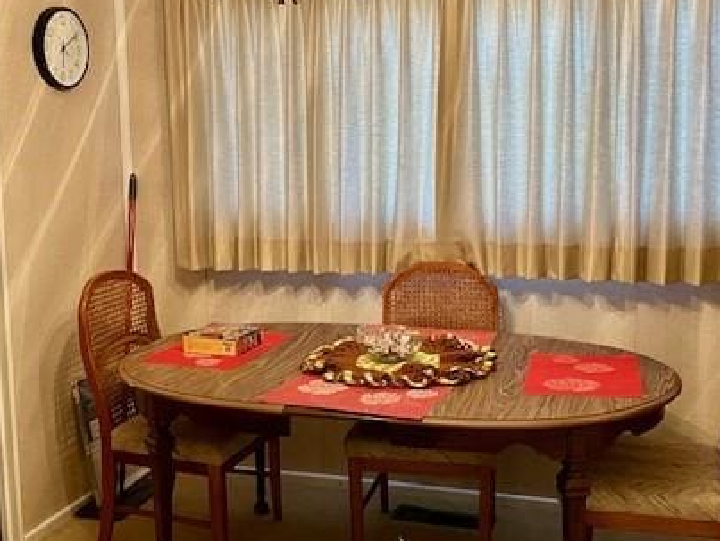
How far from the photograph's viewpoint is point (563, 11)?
341 cm

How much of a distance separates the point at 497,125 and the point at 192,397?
160 cm

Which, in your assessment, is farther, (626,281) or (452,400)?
(626,281)

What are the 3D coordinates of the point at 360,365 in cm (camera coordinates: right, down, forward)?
(0, 29, 288)

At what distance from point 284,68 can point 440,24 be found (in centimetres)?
66

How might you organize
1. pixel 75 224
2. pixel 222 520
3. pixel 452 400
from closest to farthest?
pixel 452 400 < pixel 222 520 < pixel 75 224

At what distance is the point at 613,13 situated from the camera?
3.37 m

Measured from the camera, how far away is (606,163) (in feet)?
11.3

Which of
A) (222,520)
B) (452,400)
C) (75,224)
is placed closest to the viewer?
(452,400)

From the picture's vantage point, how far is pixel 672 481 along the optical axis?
8.85 ft

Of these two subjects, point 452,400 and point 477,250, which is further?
point 477,250

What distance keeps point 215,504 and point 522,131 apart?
177cm

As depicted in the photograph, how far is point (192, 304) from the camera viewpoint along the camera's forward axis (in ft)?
13.6

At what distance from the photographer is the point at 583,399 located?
8.63 feet

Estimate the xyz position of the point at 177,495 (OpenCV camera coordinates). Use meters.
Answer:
(-0.77, 0.95, 3.94)

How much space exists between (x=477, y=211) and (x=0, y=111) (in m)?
1.79

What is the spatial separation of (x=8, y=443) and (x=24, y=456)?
10 cm

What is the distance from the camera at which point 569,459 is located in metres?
2.56

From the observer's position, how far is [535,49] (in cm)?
346

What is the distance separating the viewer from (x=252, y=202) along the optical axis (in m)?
3.89

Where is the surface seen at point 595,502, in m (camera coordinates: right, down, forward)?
(0.67, 0.66, 2.67)

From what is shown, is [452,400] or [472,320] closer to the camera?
[452,400]

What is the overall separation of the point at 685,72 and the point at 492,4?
75 cm
